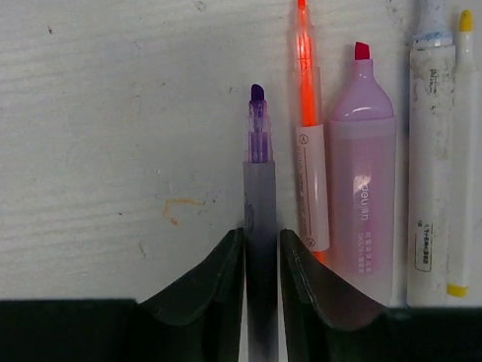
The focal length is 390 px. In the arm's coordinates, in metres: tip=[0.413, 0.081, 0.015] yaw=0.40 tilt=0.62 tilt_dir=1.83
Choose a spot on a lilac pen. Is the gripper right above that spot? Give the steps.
Lilac pen: at (259, 168)
Where the gripper would land: (260, 220)
Offset right in the image ≈ -0.002 m
Offset up in the image ≈ 0.025 m
Image right, in the arm's axes = (cos(yaw), sin(yaw)) = (cos(0.40), sin(0.40)) = (0.921, 0.389)
Image up, in the arm's axes = (-sin(yaw), cos(yaw)) = (-0.389, 0.921)
Move = offset right · image right + offset up · image up = -0.002 · (0.921, 0.389) + 0.025 · (-0.389, 0.921) = (-0.012, 0.022) m
Goal = tip + move = (0.413, 0.081) + (-0.012, 0.022) = (0.401, 0.103) m
Length of the move = √((-0.012)² + 0.022²) = 0.025 m
Lined up (within 0.02 m)? 0.025 ≥ 0.02, so no
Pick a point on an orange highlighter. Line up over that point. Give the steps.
Orange highlighter: at (309, 133)
Where the gripper would land: (260, 220)
Offset right in the image ≈ 0.018 m
Offset up in the image ≈ 0.034 m
Image right, in the arm's axes = (cos(yaw), sin(yaw)) = (cos(0.40), sin(0.40)) = (0.921, 0.389)
Image up, in the arm's axes = (-sin(yaw), cos(yaw)) = (-0.389, 0.921)
Move = offset right · image right + offset up · image up = 0.018 · (0.921, 0.389) + 0.034 · (-0.389, 0.921) = (0.003, 0.038) m
Goal = tip + move = (0.413, 0.081) + (0.003, 0.038) = (0.416, 0.119) m
Length of the move = √(0.003² + 0.038²) = 0.038 m
Lined up already (within 0.02 m)? 0.038 ≥ 0.02, so no
